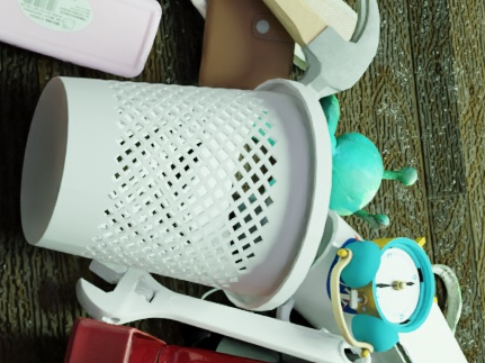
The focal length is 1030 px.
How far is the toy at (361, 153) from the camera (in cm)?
99.0
